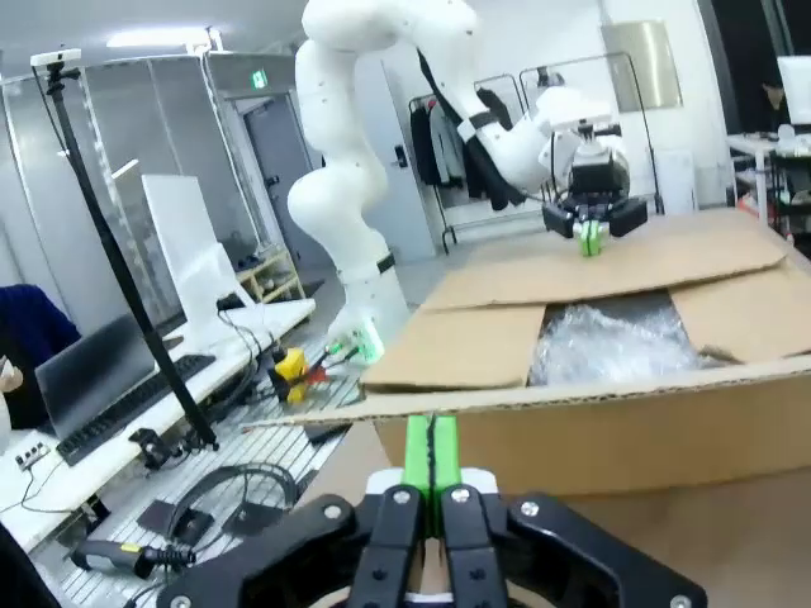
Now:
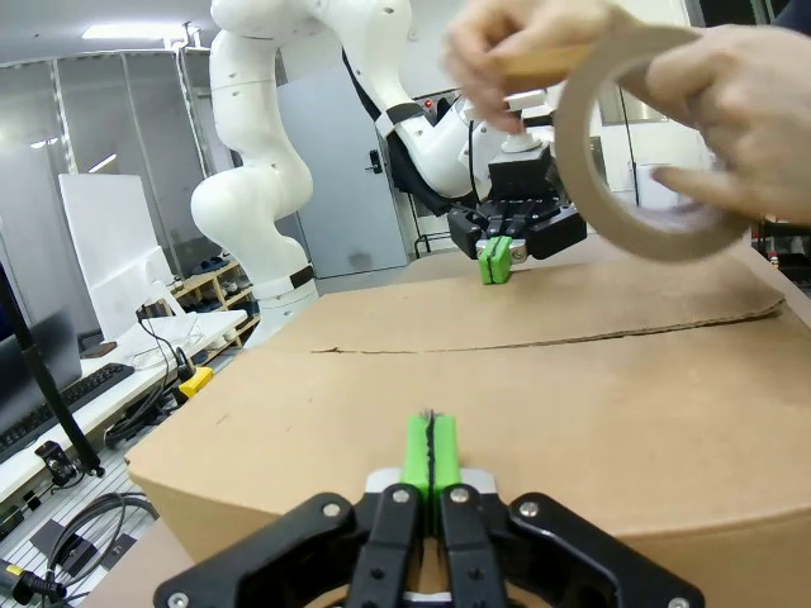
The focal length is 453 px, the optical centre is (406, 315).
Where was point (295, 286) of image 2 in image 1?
[381, 272]
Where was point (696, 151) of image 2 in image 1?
[711, 136]
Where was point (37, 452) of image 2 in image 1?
[131, 439]
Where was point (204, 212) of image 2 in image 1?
[303, 207]
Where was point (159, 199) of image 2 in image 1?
hidden
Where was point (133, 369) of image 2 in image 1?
[214, 357]
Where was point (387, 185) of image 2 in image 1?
[413, 179]
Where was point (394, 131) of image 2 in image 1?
[475, 135]
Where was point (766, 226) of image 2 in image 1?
[780, 205]
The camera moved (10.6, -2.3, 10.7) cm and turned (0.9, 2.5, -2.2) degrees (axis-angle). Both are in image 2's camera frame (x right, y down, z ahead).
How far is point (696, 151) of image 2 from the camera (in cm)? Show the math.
In image 1: (711, 136)
Lens distortion: too large to triangulate
Depth by eye ≈ 308.5 cm
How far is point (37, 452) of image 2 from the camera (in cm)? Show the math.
In image 1: (131, 439)
Lens distortion: too large to triangulate
Depth by eye ≈ 59.6 cm
